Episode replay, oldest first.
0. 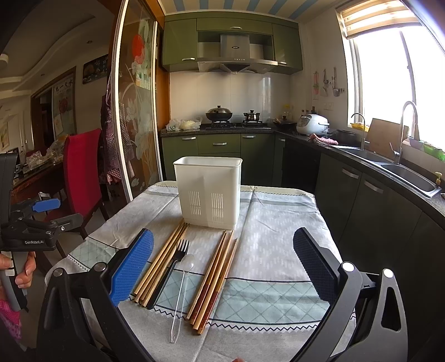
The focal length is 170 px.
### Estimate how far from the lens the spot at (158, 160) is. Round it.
174 centimeters

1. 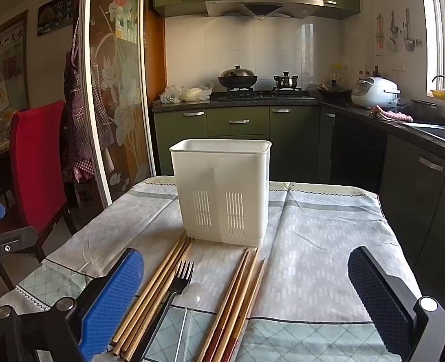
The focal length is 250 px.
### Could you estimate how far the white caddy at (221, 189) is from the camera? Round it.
36 centimeters

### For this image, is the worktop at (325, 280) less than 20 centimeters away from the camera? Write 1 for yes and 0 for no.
0

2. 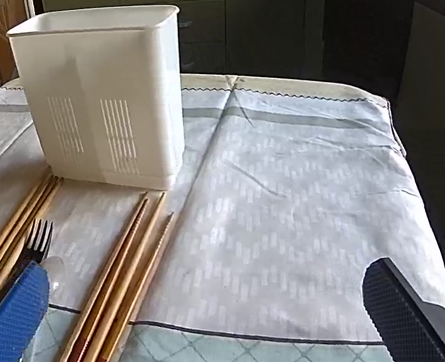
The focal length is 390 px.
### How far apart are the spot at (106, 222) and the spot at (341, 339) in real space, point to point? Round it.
21 centimeters

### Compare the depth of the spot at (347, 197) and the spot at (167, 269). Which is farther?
The spot at (347, 197)

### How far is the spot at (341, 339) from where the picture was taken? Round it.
24 centimeters

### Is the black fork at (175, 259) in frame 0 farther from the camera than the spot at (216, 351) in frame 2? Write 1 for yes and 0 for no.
1

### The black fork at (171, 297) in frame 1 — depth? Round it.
30 centimeters

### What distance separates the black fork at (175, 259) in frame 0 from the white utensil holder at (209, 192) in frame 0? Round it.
16 centimeters

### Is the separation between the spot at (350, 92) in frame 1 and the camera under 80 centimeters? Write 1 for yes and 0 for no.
0

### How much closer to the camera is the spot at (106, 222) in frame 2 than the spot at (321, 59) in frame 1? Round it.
177 centimeters

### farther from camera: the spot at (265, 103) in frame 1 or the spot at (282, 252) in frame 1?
The spot at (265, 103) in frame 1

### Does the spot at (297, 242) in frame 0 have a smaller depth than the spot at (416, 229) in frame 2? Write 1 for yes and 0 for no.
1

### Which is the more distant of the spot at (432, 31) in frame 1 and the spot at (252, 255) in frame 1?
The spot at (432, 31) in frame 1

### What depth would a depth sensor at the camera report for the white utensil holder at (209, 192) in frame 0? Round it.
36 centimeters

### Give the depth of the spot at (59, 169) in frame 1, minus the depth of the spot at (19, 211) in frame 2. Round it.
85 centimeters

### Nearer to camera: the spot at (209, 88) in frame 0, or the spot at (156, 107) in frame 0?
The spot at (156, 107) in frame 0

